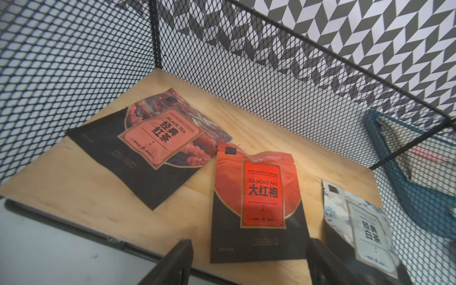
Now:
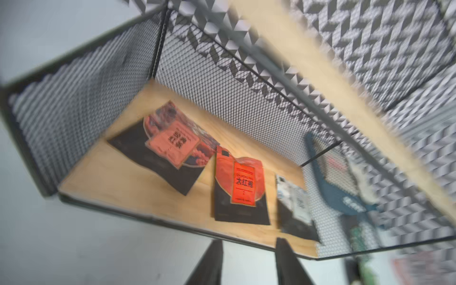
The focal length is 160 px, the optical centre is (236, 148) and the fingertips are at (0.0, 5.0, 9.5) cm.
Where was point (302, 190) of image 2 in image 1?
[374, 208]
